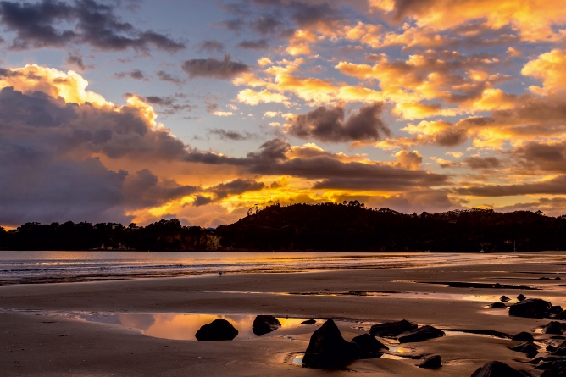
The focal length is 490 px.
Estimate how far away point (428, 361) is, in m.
7.977
